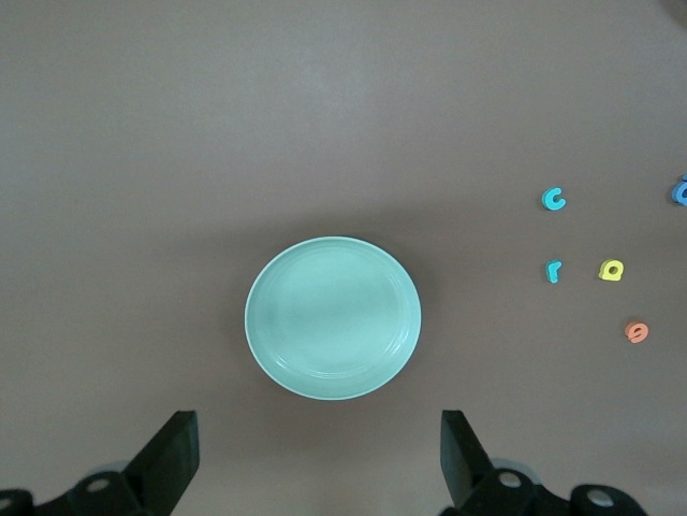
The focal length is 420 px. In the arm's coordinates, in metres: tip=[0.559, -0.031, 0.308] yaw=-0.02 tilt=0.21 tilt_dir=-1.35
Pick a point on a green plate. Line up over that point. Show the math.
Green plate: at (333, 306)
Going straight down, the gripper lands at: (322, 240)
Offset right in the picture ~ 0.010 m
Offset up in the picture ~ -0.082 m
Picture right, in the arm's axes = (cos(yaw), sin(yaw)) = (cos(-0.02), sin(-0.02)) = (1.000, -0.020)
Picture up, in the arm's axes = (-sin(yaw), cos(yaw)) = (0.020, 1.000)
Move = offset right * picture right + offset up * picture up = 0.010 * (1.000, -0.020) + (-0.082) * (0.020, 1.000) = (0.008, -0.082) m
New position = tip + move = (0.559, -0.031) + (0.008, -0.082) = (0.567, -0.113) m
Distance to move = sqrt(0.008**2 + (-0.082)**2) = 0.082 m
Lined up to begin with (within 0.02 m)? 0.082 >= 0.02, so no
